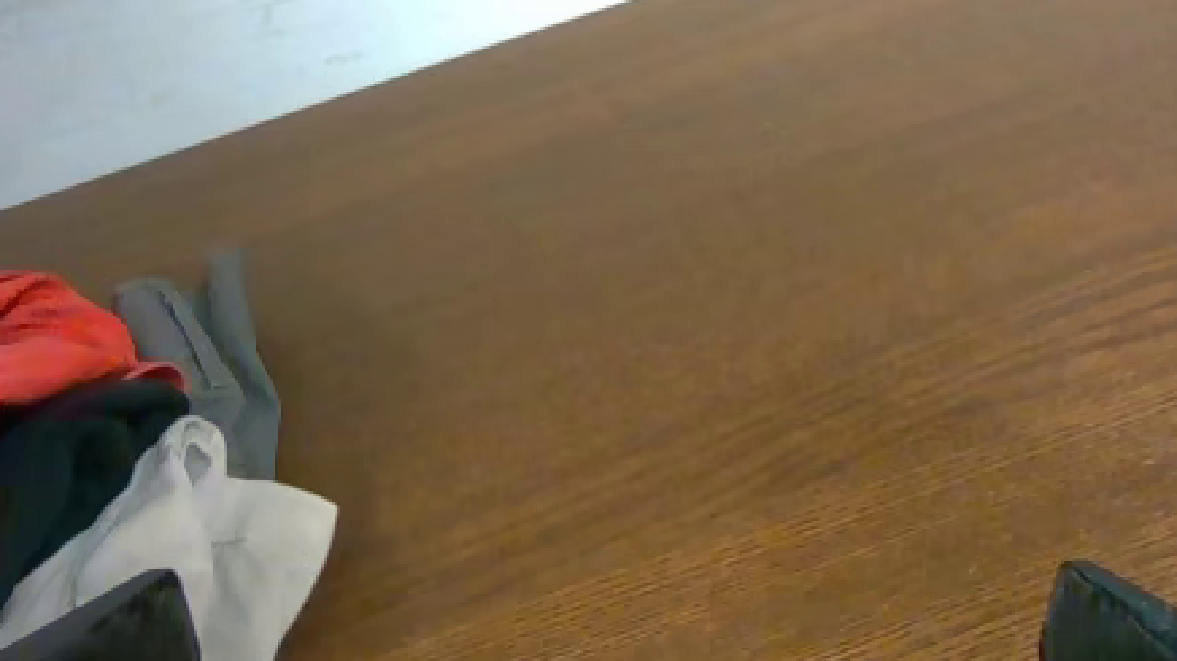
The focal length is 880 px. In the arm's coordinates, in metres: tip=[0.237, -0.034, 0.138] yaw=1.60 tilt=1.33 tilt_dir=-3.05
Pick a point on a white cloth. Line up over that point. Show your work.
White cloth: at (201, 522)
Spot straight below the gripper: below the picture
Gap right in the picture ≈ -0.151 m
Gap up in the picture ≈ 0.103 m
Picture right, in the arm's axes = (cos(yaw), sin(yaw)) = (cos(1.60), sin(1.60)) = (-0.029, 1.000)
Picture up, in the arm's axes = (-sin(yaw), cos(yaw)) = (-1.000, -0.029)
Move = gap right × picture right + gap up × picture up = -0.151 × (-0.029, 1.000) + 0.103 × (-1.000, -0.029) = (-0.099, -0.154) m
Goal = tip + move = (0.237, -0.034) + (-0.099, -0.154) = (0.138, -0.188) m
Distance to move = √((-0.099)² + (-0.154)²) = 0.183 m
Lined up before the move (within 0.02 m)? 0.183 ≥ 0.02, so no
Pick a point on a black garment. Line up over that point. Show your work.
Black garment: at (63, 451)
Spot straight below the gripper: below the picture
Gap right in the picture ≈ -0.171 m
Gap up in the picture ≈ 0.103 m
Picture right, in the arm's axes = (cos(yaw), sin(yaw)) = (cos(1.60), sin(1.60)) = (-0.029, 1.000)
Picture up, in the arm's axes = (-sin(yaw), cos(yaw)) = (-1.000, -0.029)
Move = gap right × picture right + gap up × picture up = -0.171 × (-0.029, 1.000) + 0.103 × (-1.000, -0.029) = (-0.098, -0.174) m
Goal = tip + move = (0.237, -0.034) + (-0.098, -0.174) = (0.139, -0.208) m
Distance to move = √((-0.098)² + (-0.174)²) = 0.200 m
Lined up before the move (within 0.02 m)? 0.200 ≥ 0.02, so no
